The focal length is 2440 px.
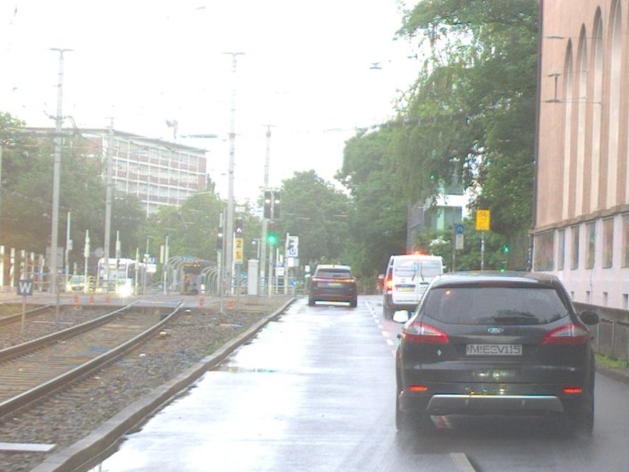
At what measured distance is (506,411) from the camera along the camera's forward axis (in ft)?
71.4

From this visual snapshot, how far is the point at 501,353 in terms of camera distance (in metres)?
20.9

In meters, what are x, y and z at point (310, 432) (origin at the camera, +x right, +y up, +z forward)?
(-0.03, -1.69, 21.12)

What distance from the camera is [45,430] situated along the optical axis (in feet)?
66.8

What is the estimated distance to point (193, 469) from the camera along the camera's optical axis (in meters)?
17.4

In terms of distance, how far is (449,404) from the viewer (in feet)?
69.1

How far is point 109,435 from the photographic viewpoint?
19140 mm

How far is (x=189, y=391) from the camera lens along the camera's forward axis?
89.3 feet

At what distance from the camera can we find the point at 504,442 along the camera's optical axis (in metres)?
20.9

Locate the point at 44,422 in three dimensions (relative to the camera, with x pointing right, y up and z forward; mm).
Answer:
(-2389, -1643, 21680)

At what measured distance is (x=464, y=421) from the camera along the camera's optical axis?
76.0 ft

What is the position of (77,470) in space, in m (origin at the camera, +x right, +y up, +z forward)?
(-1.61, -1.58, 16.59)
